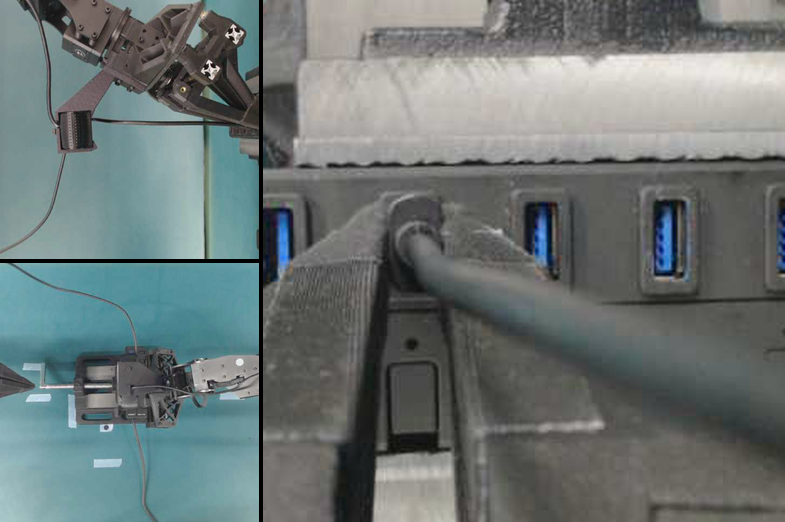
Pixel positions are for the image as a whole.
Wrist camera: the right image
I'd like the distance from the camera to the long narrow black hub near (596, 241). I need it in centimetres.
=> Approximately 17.4 centimetres.
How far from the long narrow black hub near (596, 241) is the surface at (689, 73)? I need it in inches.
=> Close to 1.1 inches.
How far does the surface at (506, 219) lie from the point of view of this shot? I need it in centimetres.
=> Somewhere near 17.1 centimetres.
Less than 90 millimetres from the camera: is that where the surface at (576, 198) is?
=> No.
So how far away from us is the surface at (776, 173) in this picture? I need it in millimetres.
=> The depth is 178 millimetres.
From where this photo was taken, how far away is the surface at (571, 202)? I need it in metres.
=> Somewhere near 0.173 metres.
